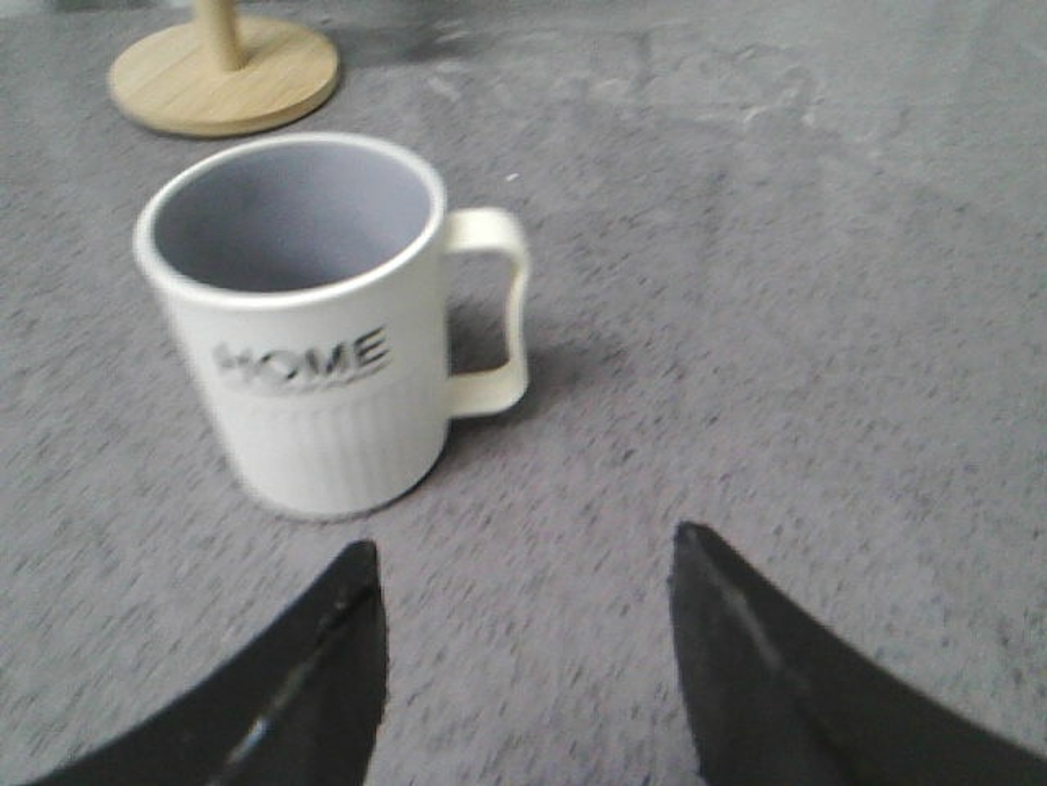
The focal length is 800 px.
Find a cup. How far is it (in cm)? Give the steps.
Pixel: (292, 252)
Edges: (278, 136), (431, 466)
Span in pixels = sqrt((431 - 278)^2 + (466 - 136)^2) = 364 px
Real span ≈ 11.4 cm
Distance = focal length * real span / span in pixels = 800 * 11.4 / 364 = 25.1 cm
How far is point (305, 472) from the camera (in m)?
0.244
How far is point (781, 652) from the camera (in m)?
0.080
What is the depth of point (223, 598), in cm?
24.0
